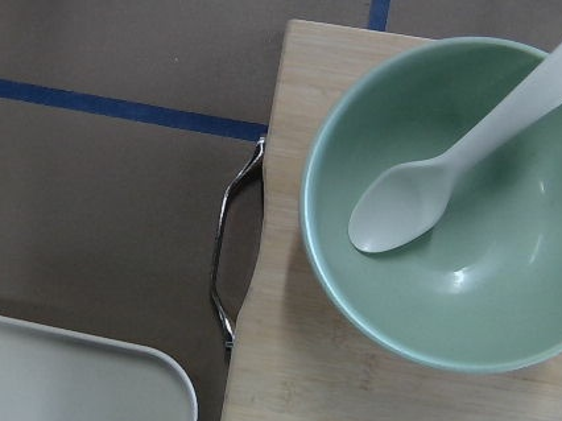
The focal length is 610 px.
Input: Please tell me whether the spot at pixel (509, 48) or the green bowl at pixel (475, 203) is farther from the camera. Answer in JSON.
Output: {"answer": "green bowl at pixel (475, 203)"}
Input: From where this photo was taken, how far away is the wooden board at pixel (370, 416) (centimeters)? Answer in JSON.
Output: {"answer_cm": 31}
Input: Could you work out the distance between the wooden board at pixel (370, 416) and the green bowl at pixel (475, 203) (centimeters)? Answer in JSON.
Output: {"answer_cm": 12}
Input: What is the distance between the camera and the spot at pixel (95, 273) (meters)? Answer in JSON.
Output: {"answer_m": 0.33}
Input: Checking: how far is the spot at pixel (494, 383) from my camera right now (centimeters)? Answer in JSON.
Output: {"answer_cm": 31}
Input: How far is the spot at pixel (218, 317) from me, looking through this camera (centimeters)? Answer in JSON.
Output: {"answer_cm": 33}
